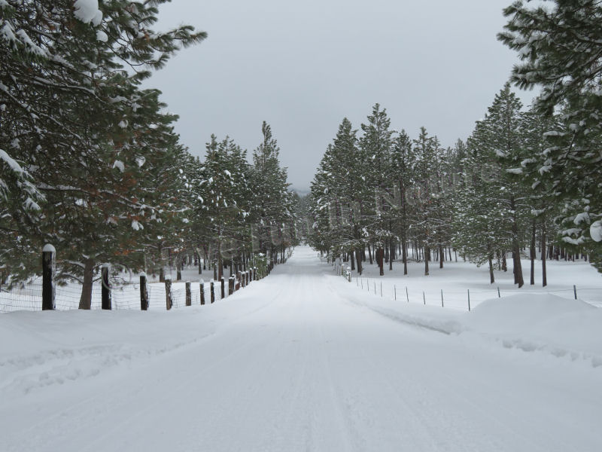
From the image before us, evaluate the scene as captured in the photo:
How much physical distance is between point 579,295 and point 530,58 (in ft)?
66.4

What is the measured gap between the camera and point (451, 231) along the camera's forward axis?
44.0m

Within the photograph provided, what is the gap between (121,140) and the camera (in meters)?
6.82

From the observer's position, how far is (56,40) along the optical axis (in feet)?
19.7

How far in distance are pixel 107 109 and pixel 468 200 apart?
30.6m

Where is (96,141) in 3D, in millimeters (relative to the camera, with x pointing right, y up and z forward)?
(-4376, 1813, 6980)

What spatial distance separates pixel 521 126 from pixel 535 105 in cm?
2289

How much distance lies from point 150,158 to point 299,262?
5937 centimetres

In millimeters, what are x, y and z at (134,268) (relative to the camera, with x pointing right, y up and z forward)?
(-6206, -1583, 12133)

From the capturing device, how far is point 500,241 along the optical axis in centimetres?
2667

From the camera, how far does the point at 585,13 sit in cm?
620

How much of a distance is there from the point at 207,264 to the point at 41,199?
5356 cm

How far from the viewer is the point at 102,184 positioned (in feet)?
23.5

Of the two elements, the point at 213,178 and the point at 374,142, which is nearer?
the point at 213,178

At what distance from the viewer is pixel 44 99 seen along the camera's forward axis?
648cm

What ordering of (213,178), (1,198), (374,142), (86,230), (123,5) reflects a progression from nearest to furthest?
(1,198)
(123,5)
(86,230)
(213,178)
(374,142)

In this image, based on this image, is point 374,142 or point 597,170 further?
point 374,142

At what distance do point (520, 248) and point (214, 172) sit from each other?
100ft

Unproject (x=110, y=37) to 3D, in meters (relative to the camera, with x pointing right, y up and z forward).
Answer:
(-3.73, 3.69, 6.37)

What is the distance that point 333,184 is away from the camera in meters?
40.8

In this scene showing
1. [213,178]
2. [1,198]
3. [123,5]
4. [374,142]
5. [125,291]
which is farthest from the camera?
[374,142]

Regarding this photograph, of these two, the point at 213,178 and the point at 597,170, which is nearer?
the point at 597,170

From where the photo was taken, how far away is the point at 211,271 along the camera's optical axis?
1962 inches
